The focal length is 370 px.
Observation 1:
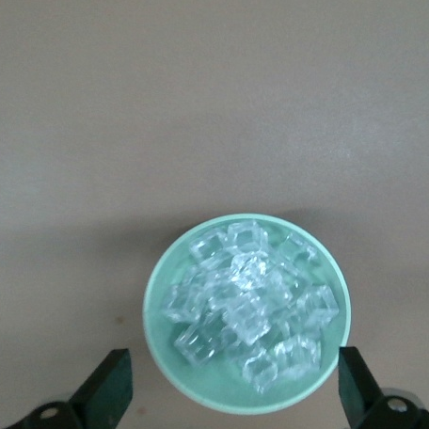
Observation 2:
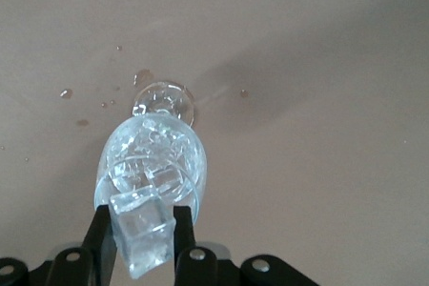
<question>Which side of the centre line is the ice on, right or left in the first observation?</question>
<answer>right</answer>
